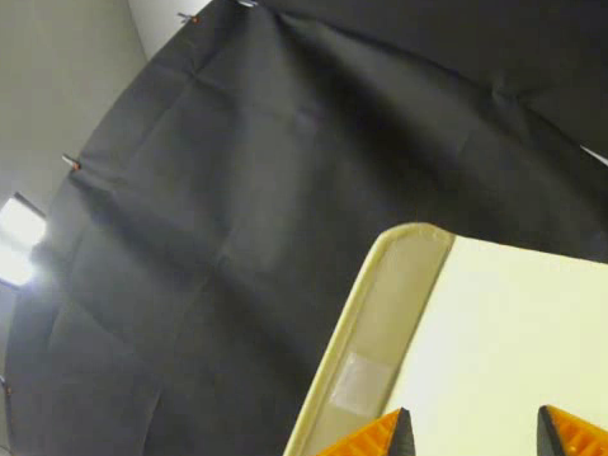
1. What distance separates pixel 556,104 from the camera?
1. 76.3cm
2. 35.8cm
1
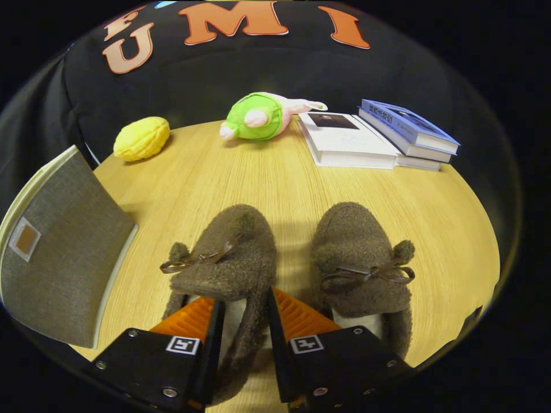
2. What distance separates pixel 371,203 from the camera?
1. 245.3cm
2. 114.5cm
3. 25.0cm
4. 53.5cm
3
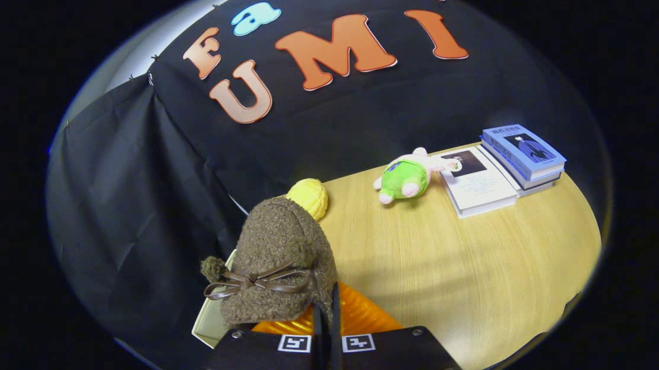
3. What distance separates pixel 364,268 from the camera?
1. 38.1cm
2. 77.1cm
1
